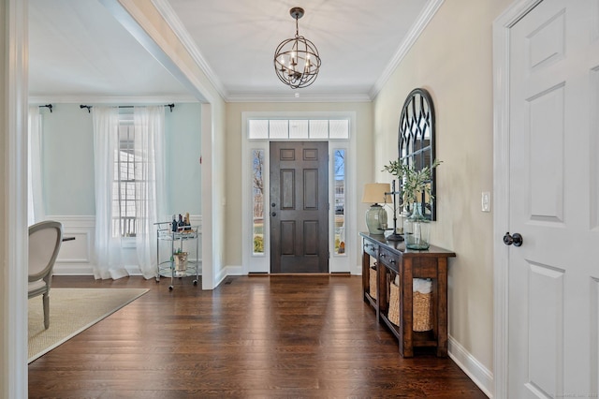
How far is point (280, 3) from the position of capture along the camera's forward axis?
2.71 meters

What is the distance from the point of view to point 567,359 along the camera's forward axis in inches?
55.8

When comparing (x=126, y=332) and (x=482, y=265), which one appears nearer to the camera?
(x=482, y=265)

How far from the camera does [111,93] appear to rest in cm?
482

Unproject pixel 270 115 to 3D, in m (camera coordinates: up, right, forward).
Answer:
(1.30, -0.46, 5.08)

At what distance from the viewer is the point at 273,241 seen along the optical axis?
16.8ft

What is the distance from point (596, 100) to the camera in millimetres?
1287

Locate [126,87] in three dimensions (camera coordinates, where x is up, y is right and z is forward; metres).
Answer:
(1.57, -2.42, 4.60)

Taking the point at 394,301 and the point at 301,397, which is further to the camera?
the point at 394,301

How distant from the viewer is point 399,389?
2008 mm

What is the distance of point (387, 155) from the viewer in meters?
4.19

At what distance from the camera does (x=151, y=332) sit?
2.88 meters

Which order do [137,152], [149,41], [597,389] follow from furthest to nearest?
1. [137,152]
2. [149,41]
3. [597,389]

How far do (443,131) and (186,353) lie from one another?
2.62 metres

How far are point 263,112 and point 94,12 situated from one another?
260 centimetres

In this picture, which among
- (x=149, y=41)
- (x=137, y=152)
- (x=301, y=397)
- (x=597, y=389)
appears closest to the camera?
(x=597, y=389)

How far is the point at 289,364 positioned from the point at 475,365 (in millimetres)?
1215

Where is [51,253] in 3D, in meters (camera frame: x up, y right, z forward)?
(-0.49, -2.26, 2.99)

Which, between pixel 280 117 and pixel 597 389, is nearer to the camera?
pixel 597 389

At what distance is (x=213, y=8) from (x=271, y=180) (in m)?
2.68

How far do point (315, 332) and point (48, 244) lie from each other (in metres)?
2.52

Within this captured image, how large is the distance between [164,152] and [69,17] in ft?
7.37

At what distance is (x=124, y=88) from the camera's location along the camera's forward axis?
4.63 meters
